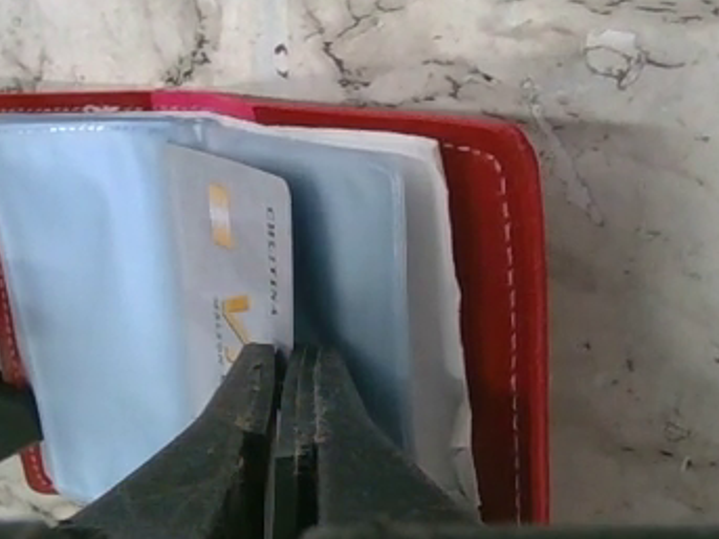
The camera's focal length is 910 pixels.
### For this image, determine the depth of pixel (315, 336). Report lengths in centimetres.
15.6 cm

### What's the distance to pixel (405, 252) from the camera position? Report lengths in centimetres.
14.0 cm

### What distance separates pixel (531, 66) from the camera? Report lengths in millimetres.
134 mm

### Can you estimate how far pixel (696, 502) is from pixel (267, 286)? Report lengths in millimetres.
77 mm

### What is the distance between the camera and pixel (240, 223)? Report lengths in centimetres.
16.0 cm

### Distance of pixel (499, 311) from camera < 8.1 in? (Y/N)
Y

